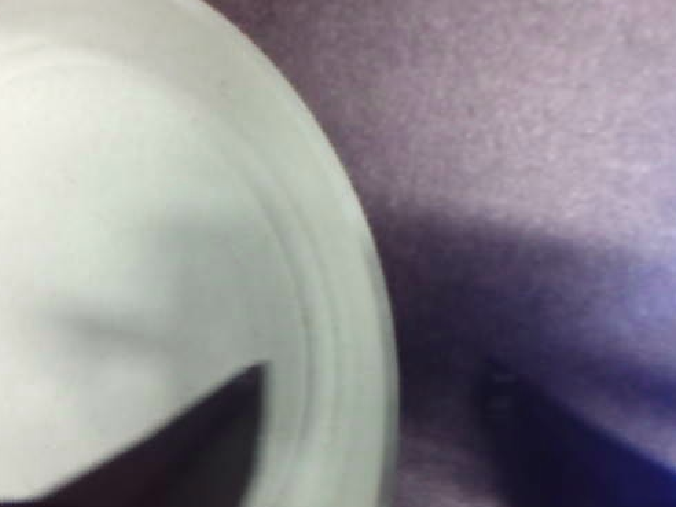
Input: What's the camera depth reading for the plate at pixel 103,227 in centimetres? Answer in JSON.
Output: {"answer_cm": 16.1}
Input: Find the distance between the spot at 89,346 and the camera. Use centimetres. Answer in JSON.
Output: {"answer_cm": 17.2}
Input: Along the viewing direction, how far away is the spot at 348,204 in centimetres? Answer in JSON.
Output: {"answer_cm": 13.7}
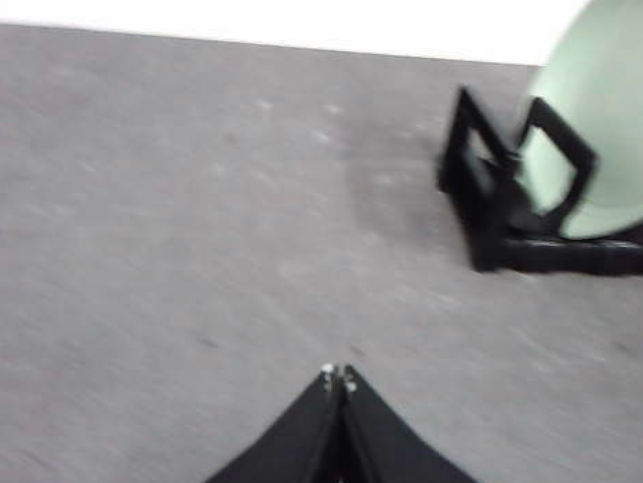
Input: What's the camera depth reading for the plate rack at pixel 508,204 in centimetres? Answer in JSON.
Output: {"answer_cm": 36.5}
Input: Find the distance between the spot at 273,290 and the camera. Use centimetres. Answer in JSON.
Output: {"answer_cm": 34.5}
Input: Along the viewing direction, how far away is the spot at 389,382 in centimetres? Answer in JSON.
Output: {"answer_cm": 29.6}
